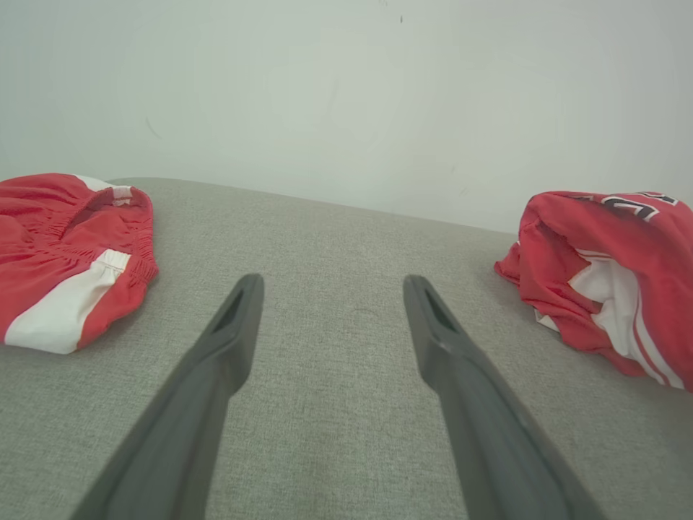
The direct distance between the point at <617, 342> and the garment seen at <617, 267> works out to 5.8 centimeters.
The direct distance between the point at <684, 57> and the point at <499, 131> works out to 30.6 centimeters.
The direct distance between the point at <312, 113> and the point at <203, 30> works out to 21.4 centimeters.
The direct distance between the point at <512, 344> and the point at <94, 106> works out to 75.2 centimeters.
Taking the garment seen at <617, 267> as the reference, the point at <499, 131> is farther away by 35.2 centimeters.
